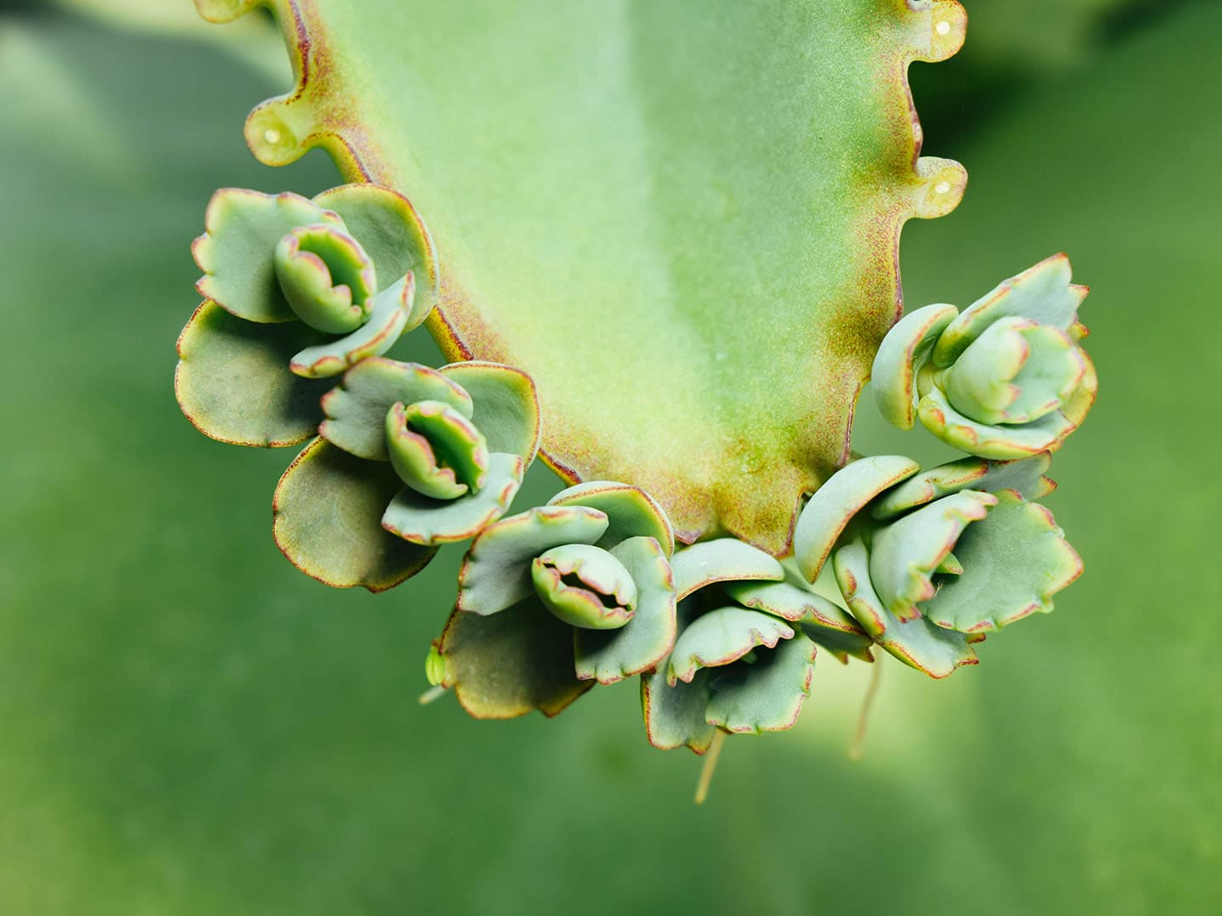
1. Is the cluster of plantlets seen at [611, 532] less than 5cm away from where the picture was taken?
no
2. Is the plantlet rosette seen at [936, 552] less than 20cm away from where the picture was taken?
yes
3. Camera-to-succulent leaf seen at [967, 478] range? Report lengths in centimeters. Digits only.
8
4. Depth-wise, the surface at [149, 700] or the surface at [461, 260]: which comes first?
surface at [461, 260]
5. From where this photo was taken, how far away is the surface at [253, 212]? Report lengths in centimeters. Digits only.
8
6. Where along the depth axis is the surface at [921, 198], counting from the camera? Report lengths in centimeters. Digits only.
8
